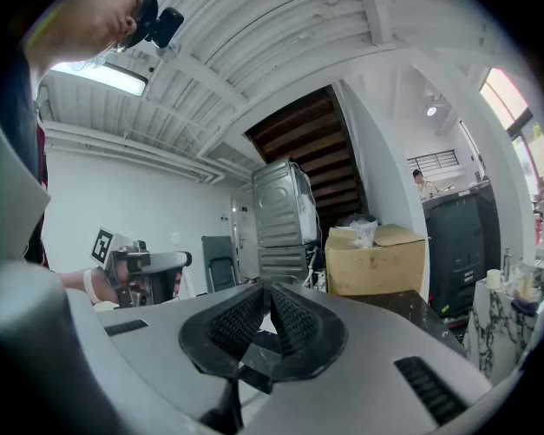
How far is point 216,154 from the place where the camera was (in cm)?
211.8

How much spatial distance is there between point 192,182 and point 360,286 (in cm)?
275.2

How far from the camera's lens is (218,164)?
202.7 centimetres

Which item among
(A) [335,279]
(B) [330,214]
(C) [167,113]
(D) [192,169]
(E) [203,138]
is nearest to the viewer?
(A) [335,279]

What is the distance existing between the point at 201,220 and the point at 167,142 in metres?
1.45

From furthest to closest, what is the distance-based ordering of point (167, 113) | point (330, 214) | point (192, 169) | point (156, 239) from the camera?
1. point (330, 214)
2. point (192, 169)
3. point (156, 239)
4. point (167, 113)

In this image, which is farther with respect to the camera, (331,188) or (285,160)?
(331,188)

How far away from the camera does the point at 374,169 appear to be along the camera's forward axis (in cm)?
119.4

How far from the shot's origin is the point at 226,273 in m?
2.18

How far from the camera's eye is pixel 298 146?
179.8 cm

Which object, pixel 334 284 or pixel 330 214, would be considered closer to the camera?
pixel 334 284

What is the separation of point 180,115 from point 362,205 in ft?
10.44

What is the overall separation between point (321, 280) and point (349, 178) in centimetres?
197.6

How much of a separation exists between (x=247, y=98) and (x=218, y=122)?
0.55 m

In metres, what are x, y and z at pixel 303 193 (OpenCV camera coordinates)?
(0.310, -0.241, 1.268)

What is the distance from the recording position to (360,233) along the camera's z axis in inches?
28.08

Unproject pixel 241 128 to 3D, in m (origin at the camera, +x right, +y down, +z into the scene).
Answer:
(-0.388, -1.149, 1.469)

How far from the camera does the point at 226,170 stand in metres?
2.38

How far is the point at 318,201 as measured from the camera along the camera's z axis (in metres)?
2.48

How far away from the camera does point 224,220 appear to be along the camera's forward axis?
8.654 feet

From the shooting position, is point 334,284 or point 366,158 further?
point 366,158

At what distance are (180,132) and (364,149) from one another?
2525mm

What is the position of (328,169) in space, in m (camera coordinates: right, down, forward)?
(0.922, -0.779, 1.980)
